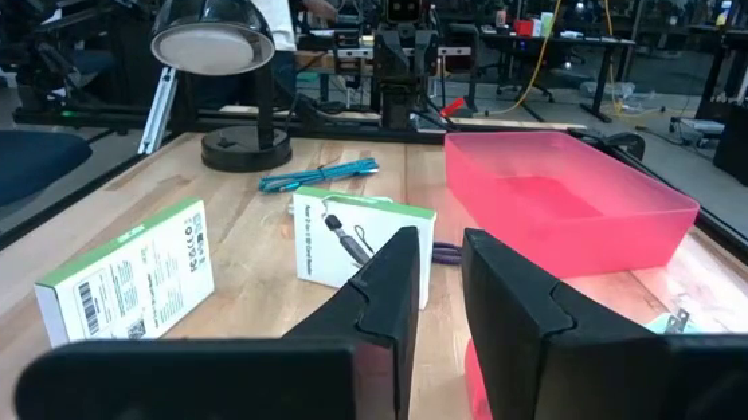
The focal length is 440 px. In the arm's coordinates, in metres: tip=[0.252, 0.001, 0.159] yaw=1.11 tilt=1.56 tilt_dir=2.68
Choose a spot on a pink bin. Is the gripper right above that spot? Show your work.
Pink bin: pixel (611, 231)
Going straight down, the gripper lands: below the image
Offset right in the image ≈ 0.175 m
Offset up in the image ≈ 0.254 m
Image right, in the arm's axes = (cos(yaw), sin(yaw)) = (cos(1.11), sin(1.11)) = (0.445, 0.896)
Image up, in the arm's axes = (-sin(yaw), cos(yaw)) = (-0.896, 0.445)
Move = offset right * image right + offset up * image up = 0.175 * (0.445, 0.896) + 0.254 * (-0.896, 0.445) = (-0.150, 0.270) m
Goal = tip + move = (0.252, 0.001) + (-0.150, 0.270) = (0.102, 0.271) m
Distance to move = sqrt((-0.150)^2 + 0.270^2) = 0.309 m
Lined up (within 0.02 m)? 0.309 >= 0.02, so no
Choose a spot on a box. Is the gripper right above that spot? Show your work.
Box: pixel (118, 294)
Going straight down, the gripper lands: below the image
Offset right in the image ≈ -0.187 m
Offset up in the image ≈ 0.131 m
Image right, in the arm's axes = (cos(yaw), sin(yaw)) = (cos(1.11), sin(1.11)) = (0.445, 0.896)
Image up, in the arm's axes = (-sin(yaw), cos(yaw)) = (-0.896, 0.445)
Move = offset right * image right + offset up * image up = -0.187 * (0.445, 0.896) + 0.131 * (-0.896, 0.445) = (-0.201, -0.109) m
Goal = tip + move = (0.252, 0.001) + (-0.201, -0.109) = (0.051, -0.108) m
Distance to move = sqrt((-0.201)^2 + (-0.109)^2) = 0.229 m
Lined up (within 0.02 m)? 0.229 >= 0.02, so no
